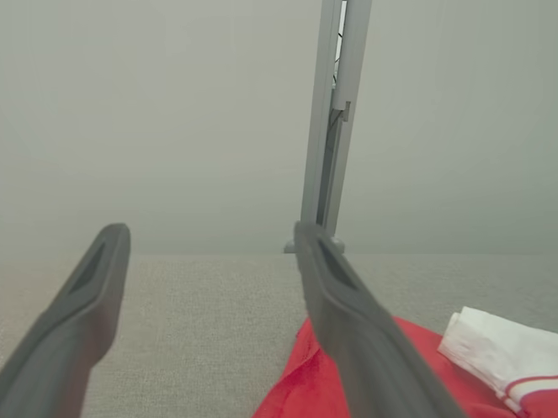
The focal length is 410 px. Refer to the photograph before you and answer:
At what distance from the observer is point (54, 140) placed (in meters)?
0.665

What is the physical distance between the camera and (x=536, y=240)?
87.1 cm

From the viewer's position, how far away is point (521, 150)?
2.586ft

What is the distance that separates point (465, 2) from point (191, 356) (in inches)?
26.35

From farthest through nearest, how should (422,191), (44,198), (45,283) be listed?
(422,191) → (44,198) → (45,283)

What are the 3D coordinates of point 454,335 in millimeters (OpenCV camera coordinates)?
(125, 92, 315)

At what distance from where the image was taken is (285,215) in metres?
0.782

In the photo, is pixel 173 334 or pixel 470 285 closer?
pixel 173 334

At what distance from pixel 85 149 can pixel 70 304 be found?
686mm

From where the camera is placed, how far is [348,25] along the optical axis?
0.674 m

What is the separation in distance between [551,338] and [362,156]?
468mm

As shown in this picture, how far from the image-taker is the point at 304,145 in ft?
2.407

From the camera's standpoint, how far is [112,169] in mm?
700

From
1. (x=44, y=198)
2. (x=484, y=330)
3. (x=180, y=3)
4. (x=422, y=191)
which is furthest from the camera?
(x=422, y=191)

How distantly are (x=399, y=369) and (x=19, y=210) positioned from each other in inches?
31.87

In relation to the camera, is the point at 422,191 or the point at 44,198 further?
the point at 422,191

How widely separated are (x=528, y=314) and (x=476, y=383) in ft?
0.495

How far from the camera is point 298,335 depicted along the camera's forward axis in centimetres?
33.7

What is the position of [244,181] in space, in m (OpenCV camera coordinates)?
(-0.062, -0.049, 0.744)

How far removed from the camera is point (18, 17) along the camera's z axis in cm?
58.2

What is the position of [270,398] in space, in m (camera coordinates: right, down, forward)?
(-0.006, 0.125, 0.273)

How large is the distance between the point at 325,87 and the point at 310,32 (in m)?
0.092
